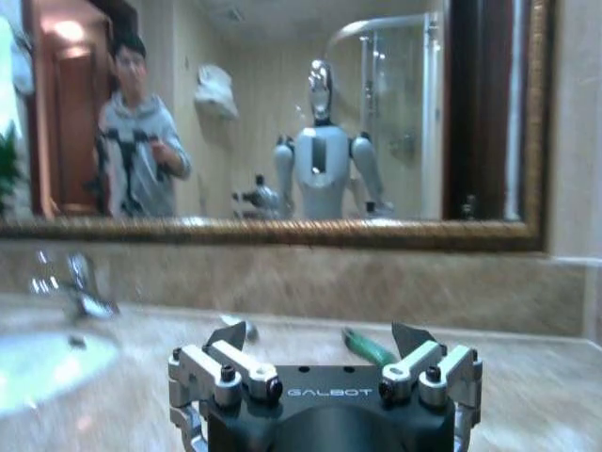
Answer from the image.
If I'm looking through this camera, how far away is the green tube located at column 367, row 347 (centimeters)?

54.7 centimeters

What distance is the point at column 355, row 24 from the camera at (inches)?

86.7 inches

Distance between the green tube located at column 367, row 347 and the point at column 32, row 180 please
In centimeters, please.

179.2 centimeters

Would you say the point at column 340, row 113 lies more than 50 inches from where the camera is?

yes

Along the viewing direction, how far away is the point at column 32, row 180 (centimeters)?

151.2 centimeters

